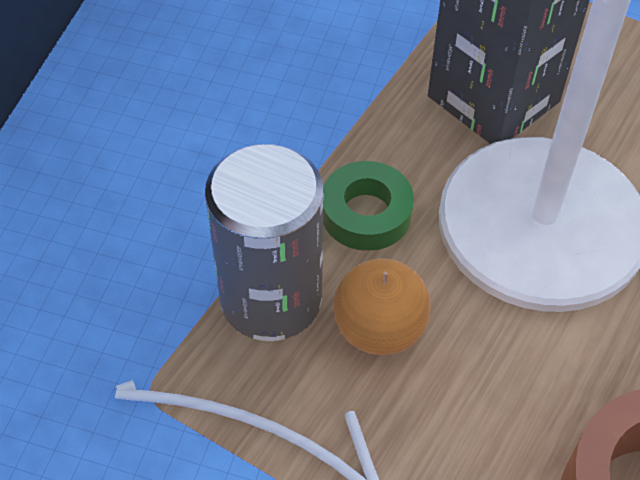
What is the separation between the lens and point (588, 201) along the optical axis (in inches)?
27.40

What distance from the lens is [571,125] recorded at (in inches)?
23.77

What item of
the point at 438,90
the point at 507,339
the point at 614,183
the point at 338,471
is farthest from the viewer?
the point at 438,90

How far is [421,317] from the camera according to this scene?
2.009ft

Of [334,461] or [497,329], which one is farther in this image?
[497,329]

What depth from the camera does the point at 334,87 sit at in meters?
0.776

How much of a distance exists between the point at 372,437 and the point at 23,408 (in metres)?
0.213

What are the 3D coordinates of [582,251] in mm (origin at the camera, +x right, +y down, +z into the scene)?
(173, 8, 672)

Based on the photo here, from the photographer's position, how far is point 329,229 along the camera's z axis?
691mm

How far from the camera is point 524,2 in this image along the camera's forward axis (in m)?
0.629

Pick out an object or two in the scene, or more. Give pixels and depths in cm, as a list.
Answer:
- can [267, 240]: 55.2 cm

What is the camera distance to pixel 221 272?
60.3 cm

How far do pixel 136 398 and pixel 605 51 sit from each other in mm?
338

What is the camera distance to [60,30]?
0.804 metres

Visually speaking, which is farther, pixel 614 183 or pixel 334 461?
pixel 614 183

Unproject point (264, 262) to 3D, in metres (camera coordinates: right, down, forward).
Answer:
(-0.031, 0.013, 0.570)

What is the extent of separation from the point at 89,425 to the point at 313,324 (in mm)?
152

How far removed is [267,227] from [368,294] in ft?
0.292
